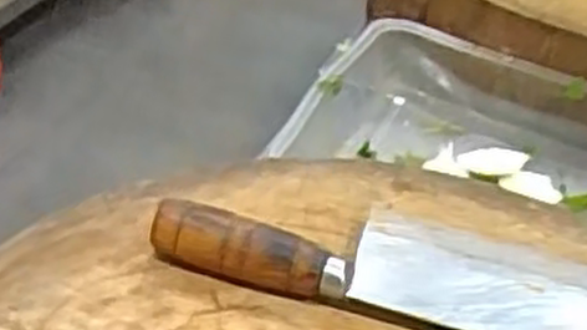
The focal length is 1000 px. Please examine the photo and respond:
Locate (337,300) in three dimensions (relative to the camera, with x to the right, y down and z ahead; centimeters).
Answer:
(2.3, 7.0, 51.1)

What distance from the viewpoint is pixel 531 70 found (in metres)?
0.848

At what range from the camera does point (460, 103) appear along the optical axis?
87.0cm

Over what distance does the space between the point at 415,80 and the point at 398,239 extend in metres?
0.353

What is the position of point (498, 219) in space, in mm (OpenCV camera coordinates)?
(122, 33, 596)

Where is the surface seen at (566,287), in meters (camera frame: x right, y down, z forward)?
(0.148, 0.066, 0.541)

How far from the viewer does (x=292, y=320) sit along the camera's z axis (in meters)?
0.505

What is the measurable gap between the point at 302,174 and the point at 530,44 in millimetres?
326

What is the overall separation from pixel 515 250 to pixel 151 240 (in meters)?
0.203

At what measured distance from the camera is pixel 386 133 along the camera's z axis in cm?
85.6

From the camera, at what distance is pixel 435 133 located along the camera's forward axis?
0.871 metres

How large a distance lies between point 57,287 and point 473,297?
21.5 cm

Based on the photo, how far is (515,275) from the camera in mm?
541

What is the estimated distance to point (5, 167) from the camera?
2.107 meters

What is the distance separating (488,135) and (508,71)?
57 millimetres

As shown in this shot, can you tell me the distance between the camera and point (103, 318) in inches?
19.15

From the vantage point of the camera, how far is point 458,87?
0.877m
